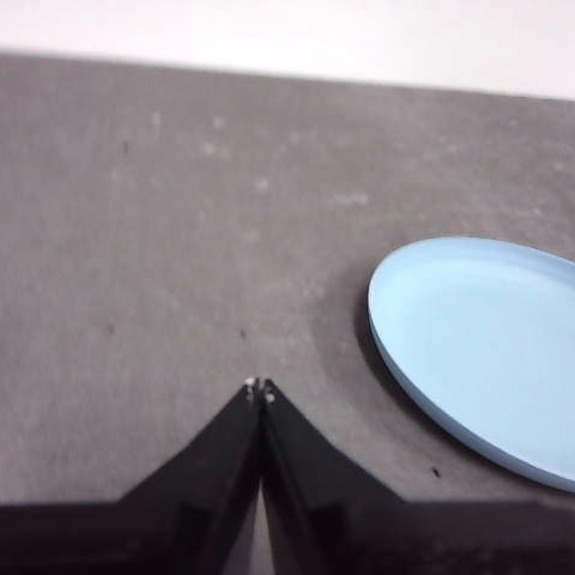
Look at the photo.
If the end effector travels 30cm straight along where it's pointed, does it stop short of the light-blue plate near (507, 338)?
no
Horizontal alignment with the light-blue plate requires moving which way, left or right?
Right.
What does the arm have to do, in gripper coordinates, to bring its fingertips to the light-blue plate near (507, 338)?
Right: 15.7cm, then down: 8.1cm, then forward: 21.0cm.
